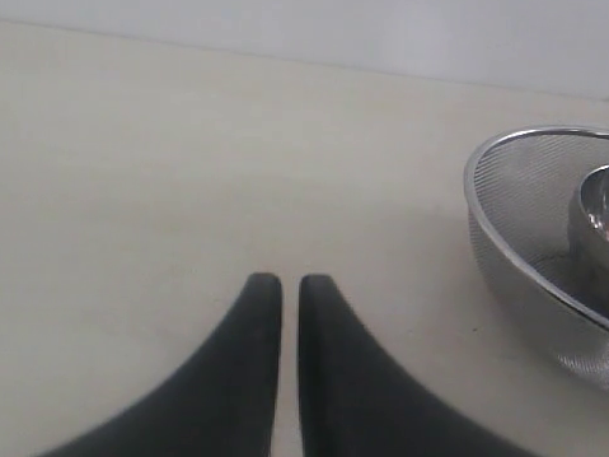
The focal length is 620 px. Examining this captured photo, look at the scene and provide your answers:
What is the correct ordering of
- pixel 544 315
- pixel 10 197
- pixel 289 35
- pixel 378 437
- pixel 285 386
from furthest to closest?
1. pixel 289 35
2. pixel 10 197
3. pixel 544 315
4. pixel 285 386
5. pixel 378 437

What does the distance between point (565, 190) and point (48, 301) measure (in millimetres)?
313

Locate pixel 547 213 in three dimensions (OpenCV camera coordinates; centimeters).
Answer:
(15.3, -1.0, 39.9)

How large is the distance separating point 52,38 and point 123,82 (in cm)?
11.4

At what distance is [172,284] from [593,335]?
215 millimetres

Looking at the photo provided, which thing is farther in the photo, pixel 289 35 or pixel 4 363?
pixel 289 35

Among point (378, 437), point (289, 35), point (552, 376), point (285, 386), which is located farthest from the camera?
point (289, 35)

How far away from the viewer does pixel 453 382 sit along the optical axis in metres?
0.329

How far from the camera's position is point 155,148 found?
1.530ft

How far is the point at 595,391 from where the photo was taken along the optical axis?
33.8 cm

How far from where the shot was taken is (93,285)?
34.9 centimetres

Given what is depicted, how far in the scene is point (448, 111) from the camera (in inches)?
22.67

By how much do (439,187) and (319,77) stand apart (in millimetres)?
198

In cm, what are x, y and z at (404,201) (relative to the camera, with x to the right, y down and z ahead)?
(7.2, -1.9, 45.0)

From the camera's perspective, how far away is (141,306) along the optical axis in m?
0.342

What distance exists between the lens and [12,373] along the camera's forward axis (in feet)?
0.987

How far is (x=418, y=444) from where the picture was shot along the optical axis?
6.0 cm

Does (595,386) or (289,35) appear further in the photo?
(289,35)

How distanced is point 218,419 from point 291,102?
1.650 ft

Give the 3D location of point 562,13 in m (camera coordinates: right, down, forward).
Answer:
(0.244, -0.203, 0.583)

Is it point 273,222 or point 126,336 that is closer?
point 126,336

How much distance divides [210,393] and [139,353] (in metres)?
0.258

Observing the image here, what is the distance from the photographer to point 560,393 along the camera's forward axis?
33.3 centimetres
